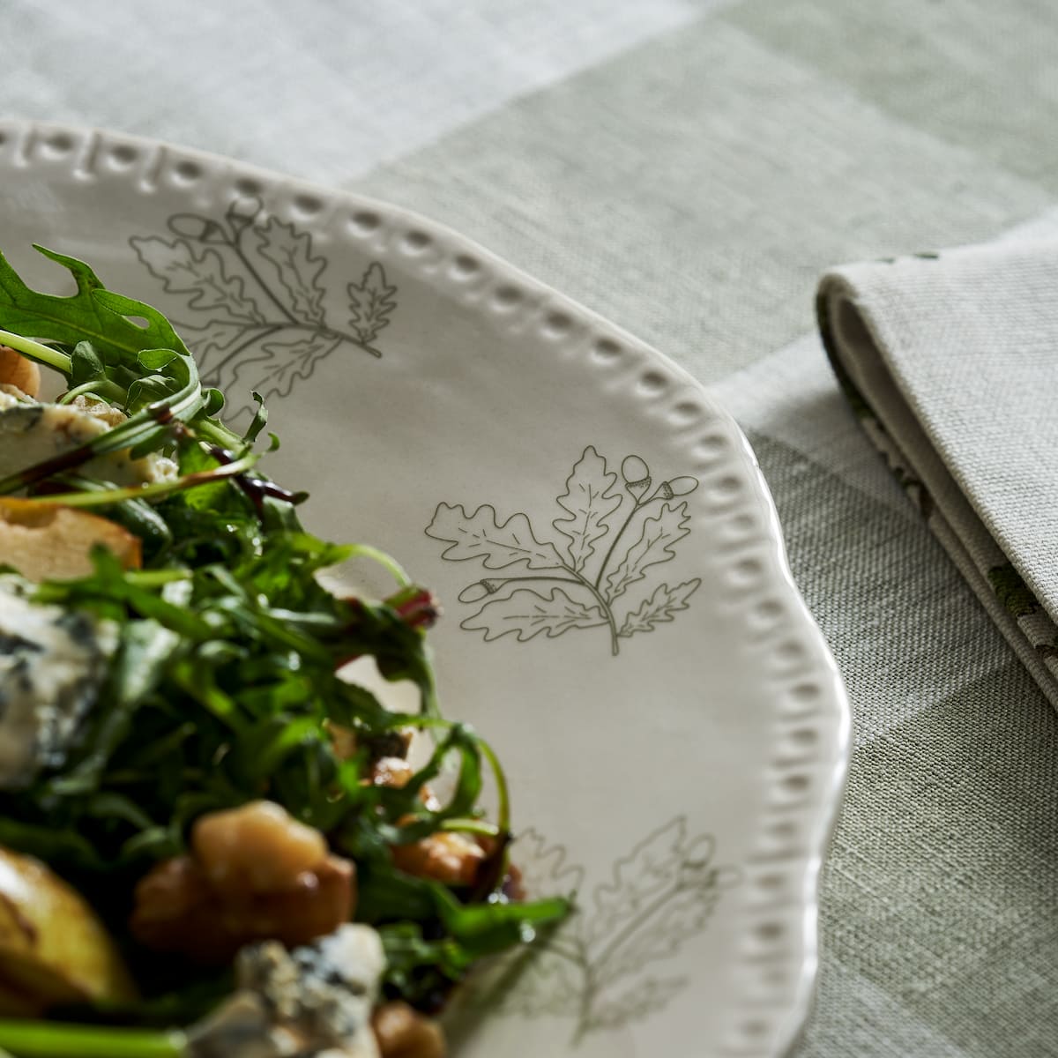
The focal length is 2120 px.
> Work out whether the candied walnut at (242, 892) or the surface at (30, 230) is the more distant one.
surface at (30, 230)
> How much distance separates the camera from the surface at (953, 598), in centimeters? Leave out the unit.
38.0
> Kindly provide the distance between the candied walnut at (242, 892) and the surface at (953, 598). (Unit: centimeters) Leave out the unit.
16.5
> What's the camera's distance to the surface at (509, 684), in centimeters? Leave out the unit.
32.6
